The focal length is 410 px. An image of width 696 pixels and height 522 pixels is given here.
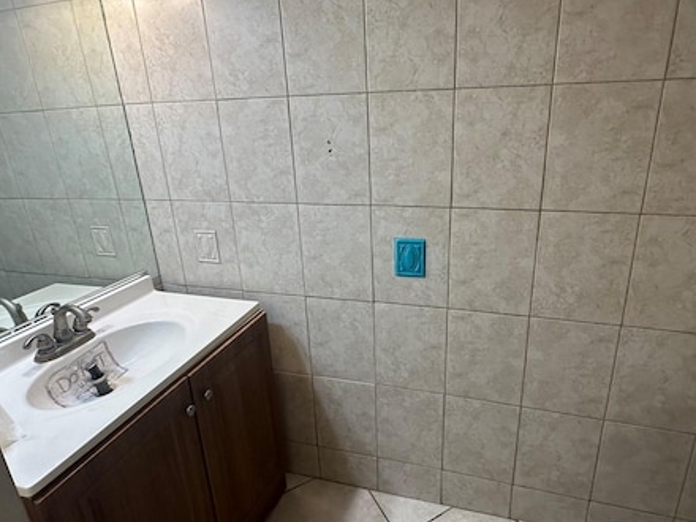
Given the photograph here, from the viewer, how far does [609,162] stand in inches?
38.7

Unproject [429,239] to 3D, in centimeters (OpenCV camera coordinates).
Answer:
(25, -7, 121)

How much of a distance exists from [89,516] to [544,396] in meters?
1.20

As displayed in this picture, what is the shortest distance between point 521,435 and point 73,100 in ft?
5.94

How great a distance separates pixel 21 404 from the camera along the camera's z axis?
101cm

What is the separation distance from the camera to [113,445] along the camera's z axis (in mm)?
905

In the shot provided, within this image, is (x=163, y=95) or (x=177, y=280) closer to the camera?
(x=163, y=95)

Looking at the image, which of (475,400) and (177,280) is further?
(177,280)

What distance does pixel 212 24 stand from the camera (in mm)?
1203

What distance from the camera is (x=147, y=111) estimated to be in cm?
137

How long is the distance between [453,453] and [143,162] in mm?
1493

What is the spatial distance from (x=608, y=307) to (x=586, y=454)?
1.73 ft

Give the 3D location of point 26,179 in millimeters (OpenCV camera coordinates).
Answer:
(-943, -245, 1280)

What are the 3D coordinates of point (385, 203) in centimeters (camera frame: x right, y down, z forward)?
(12, -18, 122)

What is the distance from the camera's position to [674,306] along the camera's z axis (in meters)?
1.04

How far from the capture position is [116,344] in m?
1.34

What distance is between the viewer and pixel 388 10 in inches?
41.1

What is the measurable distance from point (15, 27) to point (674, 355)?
207cm

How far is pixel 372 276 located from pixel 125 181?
93 centimetres

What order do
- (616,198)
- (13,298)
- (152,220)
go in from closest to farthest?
(616,198) → (13,298) → (152,220)

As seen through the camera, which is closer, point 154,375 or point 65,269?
point 154,375

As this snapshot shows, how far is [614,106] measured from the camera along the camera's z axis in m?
0.94

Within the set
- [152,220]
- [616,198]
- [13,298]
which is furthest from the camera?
[152,220]
